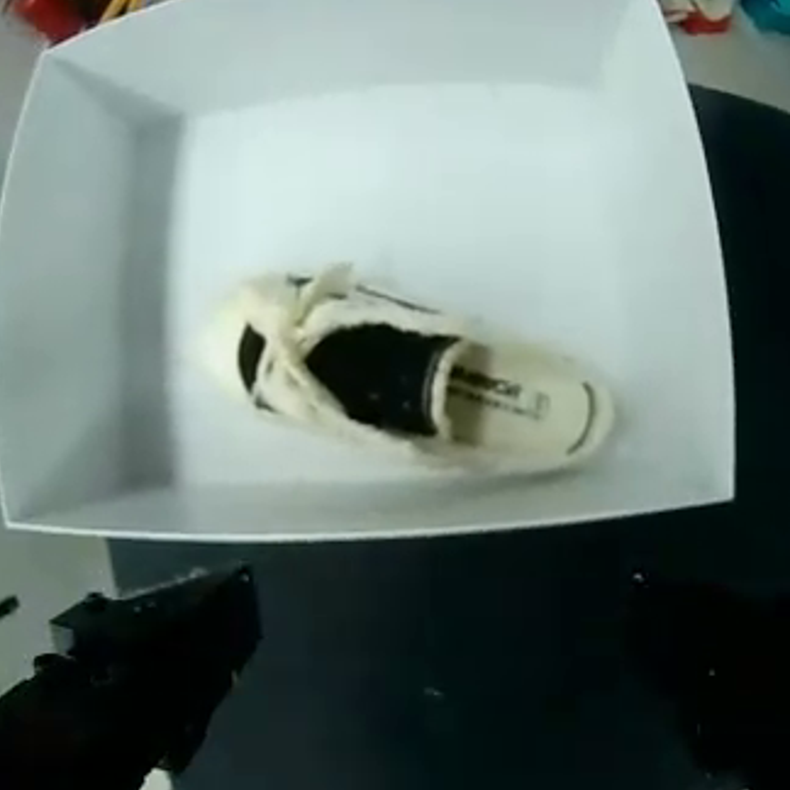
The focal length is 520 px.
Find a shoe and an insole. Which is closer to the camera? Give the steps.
Shoe: at (345, 359), depth ≈ 27.5 cm
Insole: at (513, 401), depth ≈ 32.1 cm
Comparison: 27.5 < 32.1
Answer: shoe
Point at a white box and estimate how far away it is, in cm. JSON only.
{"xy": [464, 128], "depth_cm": 33.8}
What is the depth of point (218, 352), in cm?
29.6
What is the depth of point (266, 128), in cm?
33.7
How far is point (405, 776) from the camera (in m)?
0.347
